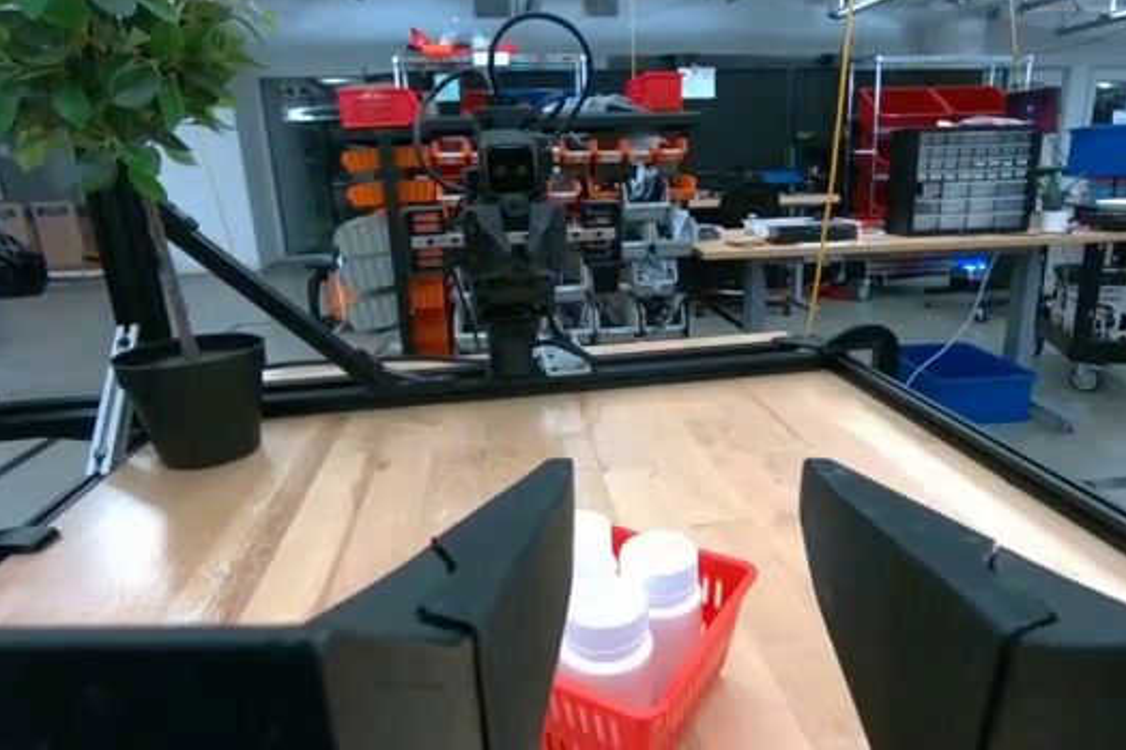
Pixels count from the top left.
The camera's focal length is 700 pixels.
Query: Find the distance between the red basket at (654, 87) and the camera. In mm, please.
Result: 2222 millimetres.
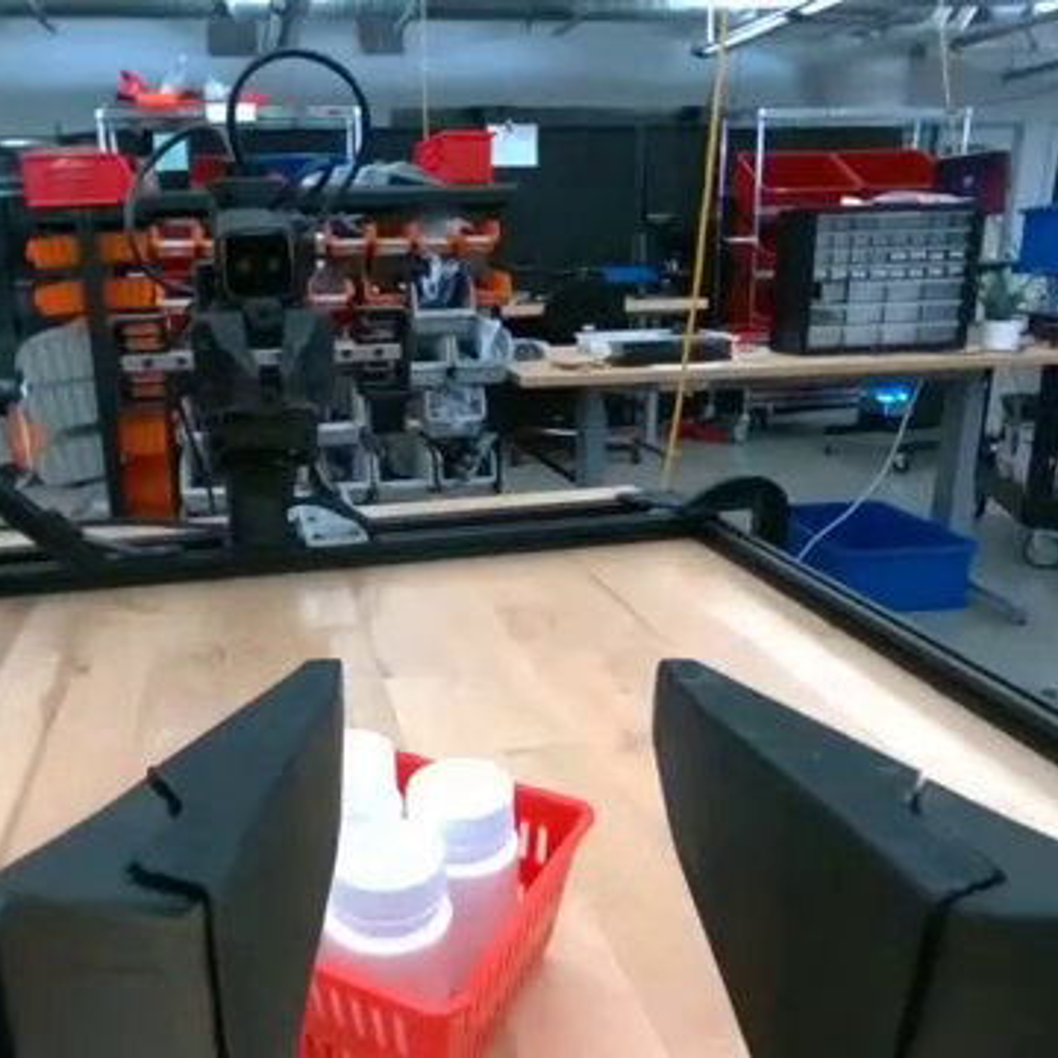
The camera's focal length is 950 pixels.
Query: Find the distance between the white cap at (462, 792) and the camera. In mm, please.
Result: 315 millimetres.
